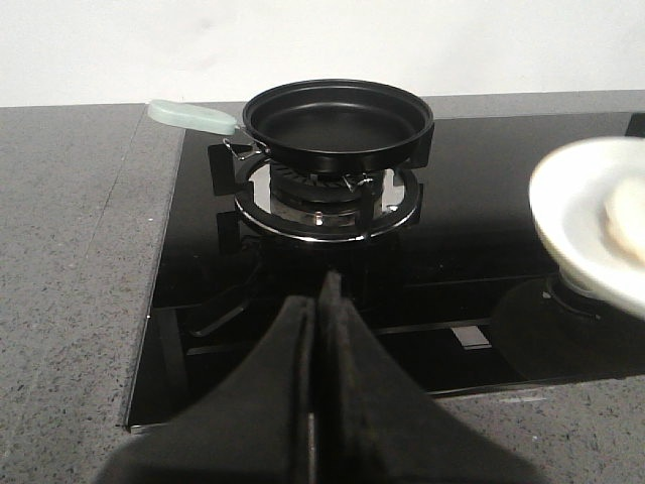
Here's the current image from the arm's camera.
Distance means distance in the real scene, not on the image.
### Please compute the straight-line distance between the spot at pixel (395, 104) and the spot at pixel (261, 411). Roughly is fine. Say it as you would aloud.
Forty-four centimetres.

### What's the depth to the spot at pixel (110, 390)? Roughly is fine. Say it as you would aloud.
Twenty-nine centimetres.

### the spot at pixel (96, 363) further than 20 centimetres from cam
Yep.

